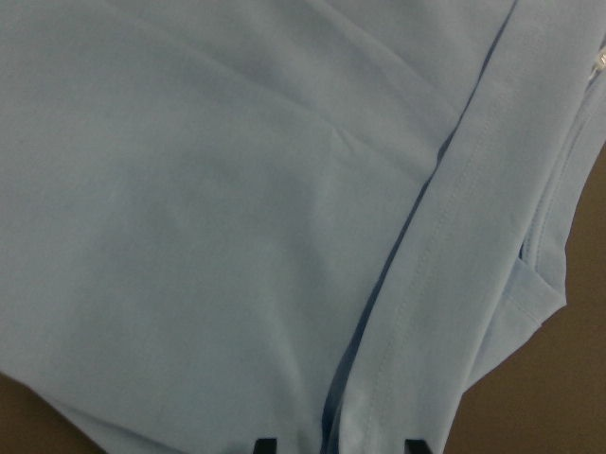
Give me the depth of the spot at column 240, row 41.
Somewhere near 0.189 metres.
Please report the distance between the lens and the spot at column 559, row 48.
About 0.224 metres from the camera.
Please estimate how far the spot at column 119, row 292 lies from the spot at column 370, row 223.
Somewhere around 0.105 metres.
What's the straight distance from the spot at column 543, row 303 over to the spot at column 140, row 337?
Best guess: 0.178 metres.
